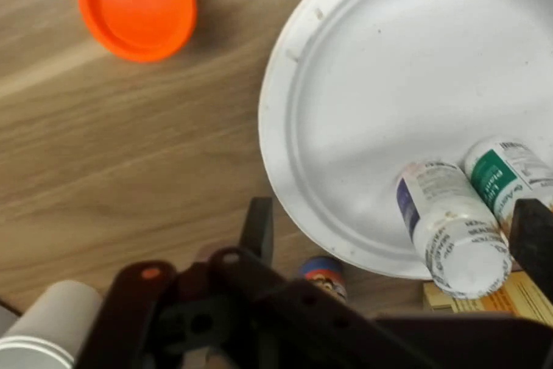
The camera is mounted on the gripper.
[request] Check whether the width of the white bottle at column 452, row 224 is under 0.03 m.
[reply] No
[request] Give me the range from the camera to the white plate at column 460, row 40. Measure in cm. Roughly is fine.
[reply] Close to 26 cm.
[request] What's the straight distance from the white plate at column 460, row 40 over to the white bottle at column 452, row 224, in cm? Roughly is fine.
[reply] Close to 11 cm.
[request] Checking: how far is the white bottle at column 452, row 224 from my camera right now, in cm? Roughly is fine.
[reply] Estimated at 23 cm.
